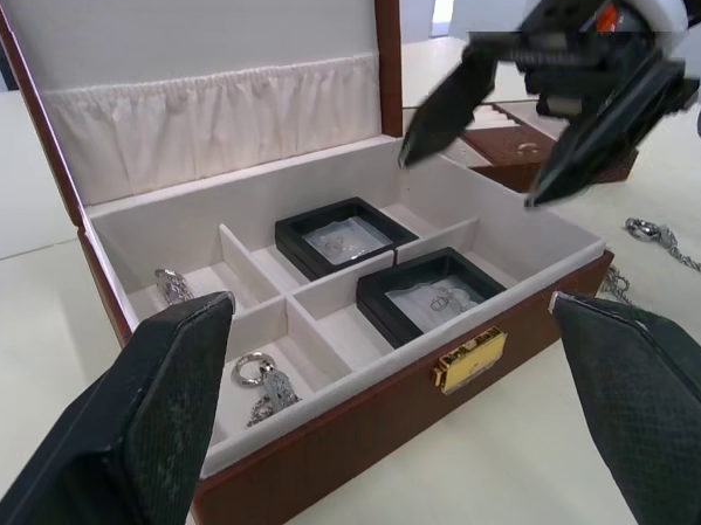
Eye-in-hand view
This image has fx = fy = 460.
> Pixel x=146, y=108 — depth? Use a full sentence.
Pixel x=146, y=108 is at a depth of 253 millimeters.
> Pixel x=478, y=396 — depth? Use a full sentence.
Pixel x=478, y=396 is at a depth of 226 millimeters.
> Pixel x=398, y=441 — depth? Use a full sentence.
Pixel x=398, y=441 is at a depth of 196 millimeters.
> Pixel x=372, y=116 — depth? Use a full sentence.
Pixel x=372, y=116 is at a depth of 344 millimeters.
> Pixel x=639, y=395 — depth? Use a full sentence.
Pixel x=639, y=395 is at a depth of 73 millimeters.
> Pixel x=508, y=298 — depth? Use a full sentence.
Pixel x=508, y=298 is at a depth of 199 millimeters.
